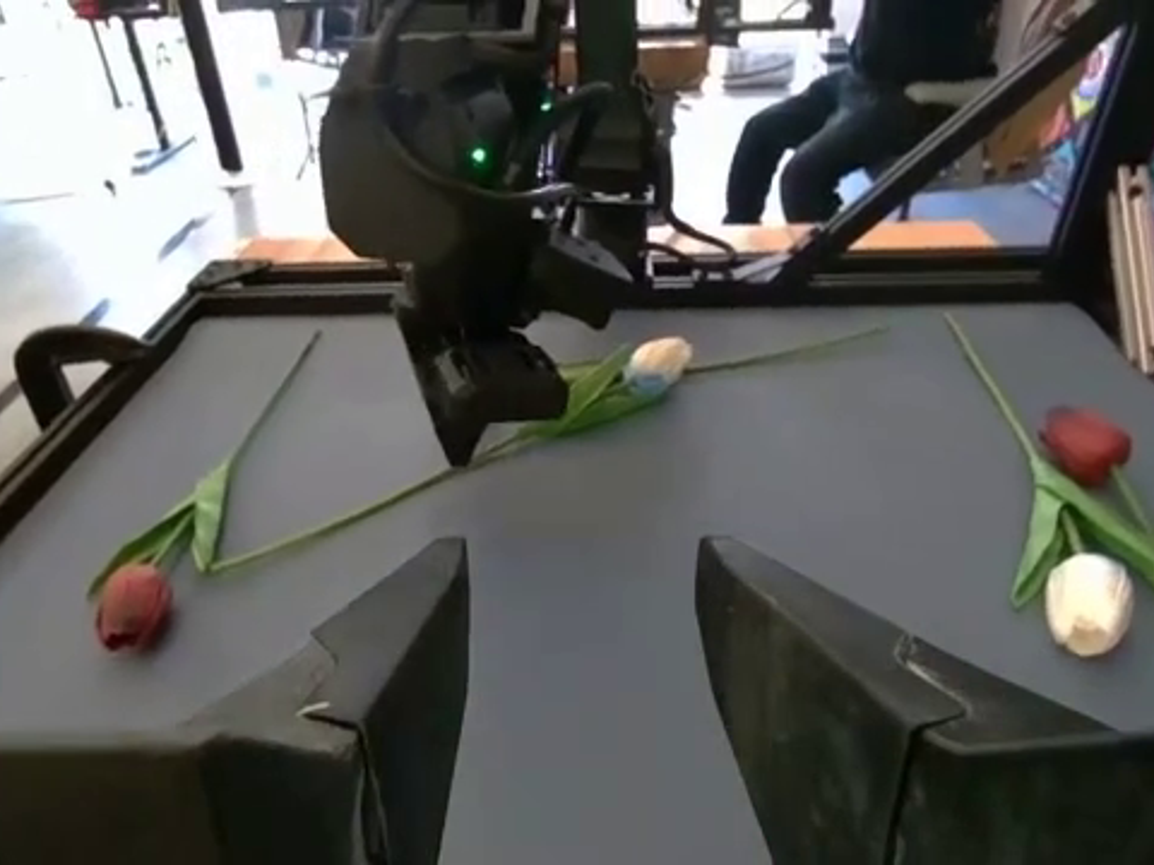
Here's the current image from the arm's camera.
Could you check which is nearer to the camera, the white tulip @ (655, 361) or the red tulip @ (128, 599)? red tulip
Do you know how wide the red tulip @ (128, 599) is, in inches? 1.3
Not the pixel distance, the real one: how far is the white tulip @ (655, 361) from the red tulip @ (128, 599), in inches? 13.7
